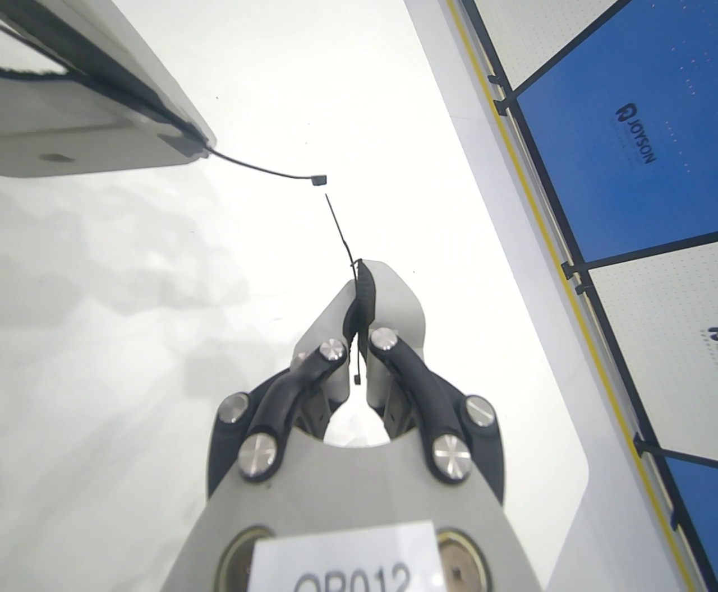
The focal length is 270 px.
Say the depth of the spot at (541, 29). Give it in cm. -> Around 196.6cm.
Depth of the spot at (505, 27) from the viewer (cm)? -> Estimated at 212.2cm.
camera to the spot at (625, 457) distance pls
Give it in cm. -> Depth: 175.6cm.
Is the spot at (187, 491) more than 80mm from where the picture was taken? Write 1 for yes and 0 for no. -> 1
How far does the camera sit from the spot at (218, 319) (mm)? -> Depth: 204mm.
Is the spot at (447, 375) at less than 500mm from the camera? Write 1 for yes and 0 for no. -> 1
